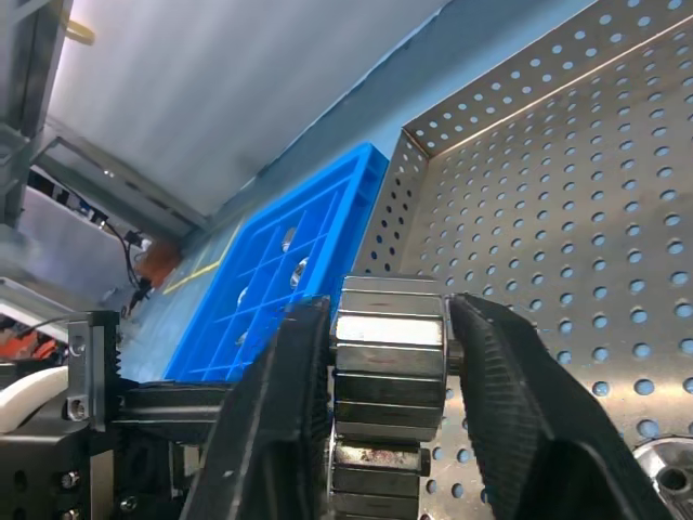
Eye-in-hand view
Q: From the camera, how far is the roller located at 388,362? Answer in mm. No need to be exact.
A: 88
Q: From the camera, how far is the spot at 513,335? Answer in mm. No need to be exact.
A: 76
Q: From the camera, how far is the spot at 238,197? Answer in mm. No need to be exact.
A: 999
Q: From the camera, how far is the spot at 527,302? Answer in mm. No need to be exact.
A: 232
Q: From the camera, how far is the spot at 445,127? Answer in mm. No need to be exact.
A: 366
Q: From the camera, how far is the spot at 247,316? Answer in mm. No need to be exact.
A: 456
